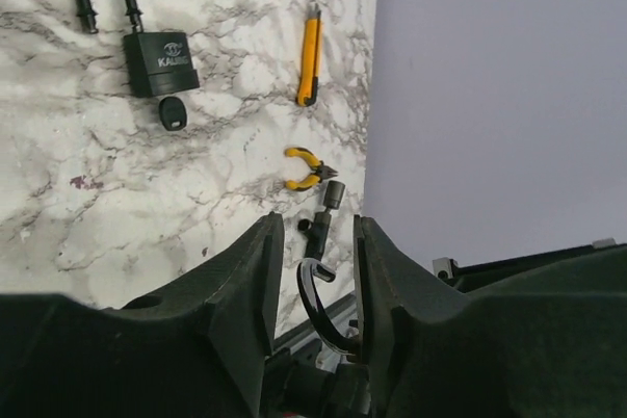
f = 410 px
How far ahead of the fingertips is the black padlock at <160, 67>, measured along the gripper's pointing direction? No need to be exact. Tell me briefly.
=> Looks like 0.18 m.
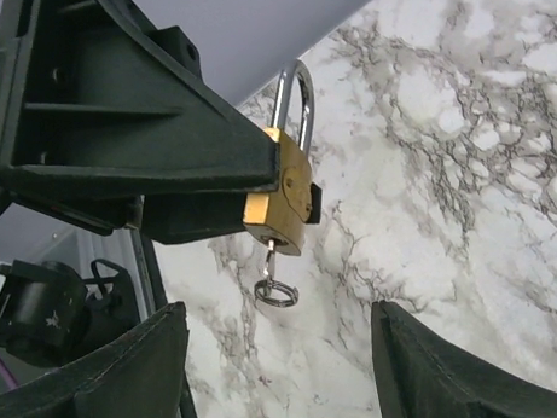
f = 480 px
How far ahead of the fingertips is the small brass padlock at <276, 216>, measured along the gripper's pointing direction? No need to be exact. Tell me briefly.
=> Looks like 0.02 m.
